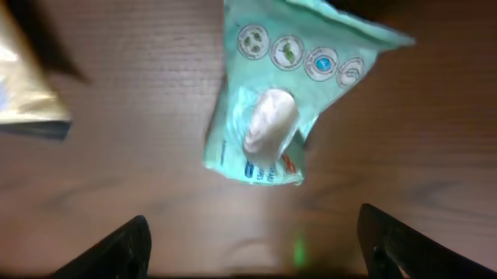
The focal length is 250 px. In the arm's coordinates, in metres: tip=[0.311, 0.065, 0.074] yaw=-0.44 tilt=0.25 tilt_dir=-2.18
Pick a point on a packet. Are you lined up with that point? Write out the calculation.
Packet: pixel (33, 112)
Spot straight below the gripper: (250, 146)
Gap right in the image ≈ -0.116 m
Gap up in the image ≈ 0.014 m
Image right, in the arm's axes = (cos(yaw), sin(yaw)) = (cos(-0.44), sin(-0.44)) = (0.905, -0.426)
Image up, in the arm's axes = (-sin(yaw), cos(yaw)) = (0.426, 0.905)
Move = gap right × image right + gap up × image up = -0.116 × (0.905, -0.426) + 0.014 × (0.426, 0.905) = (-0.099, 0.062) m
Target = tip + move = (0.311, 0.065) + (-0.099, 0.062) = (0.212, 0.127) m
Length of the move = √((-0.099)² + 0.062²) = 0.117 m
Lined up (within 0.02 m)? 0.117 ≥ 0.02, so no
